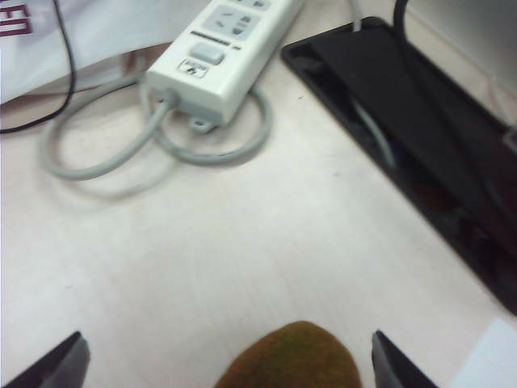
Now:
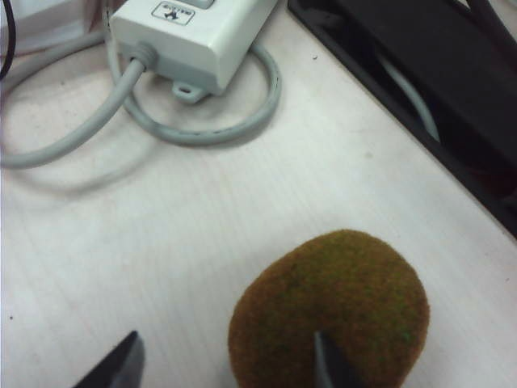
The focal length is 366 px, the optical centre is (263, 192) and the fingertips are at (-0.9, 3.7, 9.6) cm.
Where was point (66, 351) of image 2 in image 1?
[109, 311]
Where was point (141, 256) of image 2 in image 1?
[163, 247]
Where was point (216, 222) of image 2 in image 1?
[219, 223]
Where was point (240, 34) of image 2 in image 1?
[241, 82]
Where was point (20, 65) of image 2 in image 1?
[73, 101]
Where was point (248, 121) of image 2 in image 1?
[246, 147]
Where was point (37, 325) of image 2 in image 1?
[88, 293]
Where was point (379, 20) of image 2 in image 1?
[351, 68]
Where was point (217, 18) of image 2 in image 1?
[225, 73]
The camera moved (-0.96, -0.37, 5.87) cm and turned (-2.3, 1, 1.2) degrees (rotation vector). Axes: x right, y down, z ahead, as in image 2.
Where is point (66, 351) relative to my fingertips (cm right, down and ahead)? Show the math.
In image 1: (109, 311)
Lens distortion: small
Corrected for the turn = (109, 311) rotated by (2.3, -1, -1.2) degrees = (106, 299)
Shift in y = 299 − 351 = -52 px
Pixels from centre = 299 − 192 = 107 px
Depth = (focal length × move down − pixels from centre × move ahead) ÷ shift = (366 × (-0.37) − 107 × 5.87) ÷ (-52) = (-135.42 − 628.09) ÷ (-52) = -763.51 ÷ (-52) = 14.7 cm
Right of the camera = (x − centre x) × depth ÷ focal length = (66 − 263) × 14.7 ÷ 366 = -7.9 cm
Down from the camera = (y − centre y) × depth ÷ focal length = (351 − 192) × 14.7 ÷ 366 = 6.4 cm
Offset = (right, down, depth) − fingertips = (-7.9, 6.4, 14.7) − (-0.9, 3.7, 9.6) = (-7.0, 2.7, 5.1) cm
Between the fingers? no
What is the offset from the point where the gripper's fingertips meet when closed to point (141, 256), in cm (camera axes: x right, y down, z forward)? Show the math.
In image 1: (163, 247)
Lens distortion: small
Corrected for the turn = (163, 247) rotated by (2.3, -1, -1.2) degrees = (158, 234)
Shift in y = 234 − 256 = -22 px
Pixels from centre = 234 − 192 = 42 px
Depth = (focal length × move down − pixels from centre × move ahead) ÷ shift = (366 × (-0.37) − 42 × 5.87) ÷ (-22) = (-135.42 − 246.54) ÷ (-22) = -381.96 ÷ (-22) = 17.4 cm
Right of the camera = (x − centre x) × depth ÷ focal length = (141 − 263) × 17.4 ÷ 366 = -5.8 cm
Down from the camera = (y − centre y) × depth ÷ focal length = (256 − 192) × 17.4 ÷ 366 = 3.0 cm
Offset = (right, down, depth) − fingertips = (-5.8, 3.0, 17.4) − (-0.9, 3.7, 9.6) = (-4.9, -0.7, 7.8) cm
Between the fingers? no
